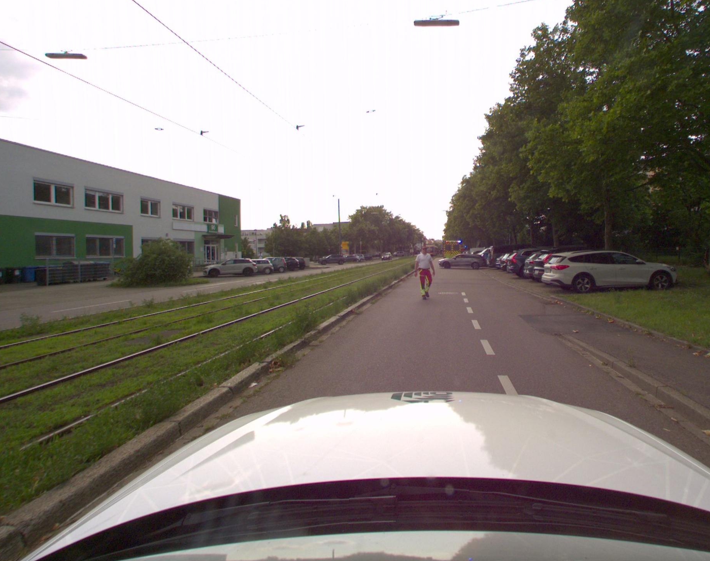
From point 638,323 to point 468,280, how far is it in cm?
1308

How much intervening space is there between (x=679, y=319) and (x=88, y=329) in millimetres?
12113

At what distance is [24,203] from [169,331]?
92.2 ft

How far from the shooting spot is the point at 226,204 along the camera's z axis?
5179 cm

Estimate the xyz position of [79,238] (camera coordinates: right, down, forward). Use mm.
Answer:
(-20882, -3408, 32979)

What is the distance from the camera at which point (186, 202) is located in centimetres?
4444

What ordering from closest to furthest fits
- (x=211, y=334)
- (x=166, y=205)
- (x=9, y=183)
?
(x=211, y=334) → (x=9, y=183) → (x=166, y=205)

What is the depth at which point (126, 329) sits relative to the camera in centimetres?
927

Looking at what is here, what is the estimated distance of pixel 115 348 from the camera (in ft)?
23.9

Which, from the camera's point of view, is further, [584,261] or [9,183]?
[9,183]

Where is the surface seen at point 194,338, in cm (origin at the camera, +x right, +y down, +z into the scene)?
(-292, 105, 779)

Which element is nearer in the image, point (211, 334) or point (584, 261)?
point (211, 334)

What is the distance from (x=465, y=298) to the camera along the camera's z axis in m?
11.9

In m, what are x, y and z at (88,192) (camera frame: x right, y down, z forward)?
(-20.89, -7.15, 33.68)

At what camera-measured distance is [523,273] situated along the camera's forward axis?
64.0 ft

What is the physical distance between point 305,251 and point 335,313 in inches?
2348

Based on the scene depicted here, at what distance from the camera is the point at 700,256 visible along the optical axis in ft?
64.2

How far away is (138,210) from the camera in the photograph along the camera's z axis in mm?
38258

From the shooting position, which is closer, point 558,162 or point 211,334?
point 211,334

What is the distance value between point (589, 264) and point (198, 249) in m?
43.3

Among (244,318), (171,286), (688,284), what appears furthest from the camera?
(171,286)

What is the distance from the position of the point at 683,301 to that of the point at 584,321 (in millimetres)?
2682

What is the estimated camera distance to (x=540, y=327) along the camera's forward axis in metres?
6.95
